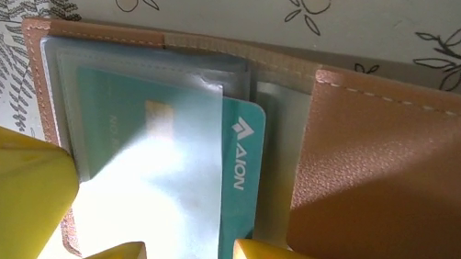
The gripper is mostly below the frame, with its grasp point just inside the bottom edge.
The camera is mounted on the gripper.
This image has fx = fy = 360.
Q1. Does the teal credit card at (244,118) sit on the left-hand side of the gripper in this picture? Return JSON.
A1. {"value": false}

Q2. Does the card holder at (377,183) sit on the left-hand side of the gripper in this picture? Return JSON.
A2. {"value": false}

